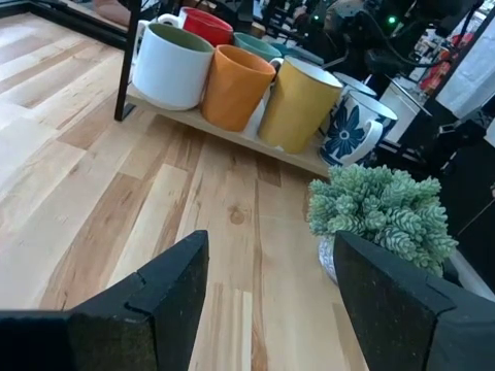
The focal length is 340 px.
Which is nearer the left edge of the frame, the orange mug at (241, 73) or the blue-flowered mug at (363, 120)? The orange mug
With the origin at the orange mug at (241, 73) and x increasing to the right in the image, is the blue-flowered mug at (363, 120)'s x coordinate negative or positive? Positive
